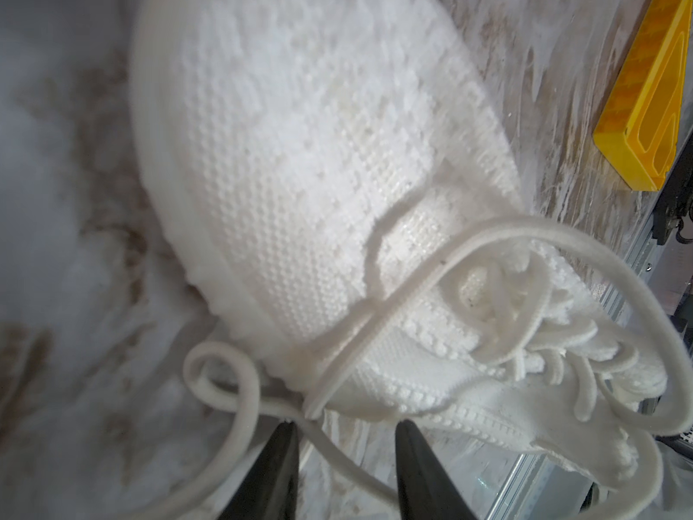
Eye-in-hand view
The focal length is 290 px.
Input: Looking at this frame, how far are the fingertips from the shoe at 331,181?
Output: 78 millimeters
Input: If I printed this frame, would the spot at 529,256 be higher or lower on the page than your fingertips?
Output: higher
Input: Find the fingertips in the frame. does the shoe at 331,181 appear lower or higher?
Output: higher
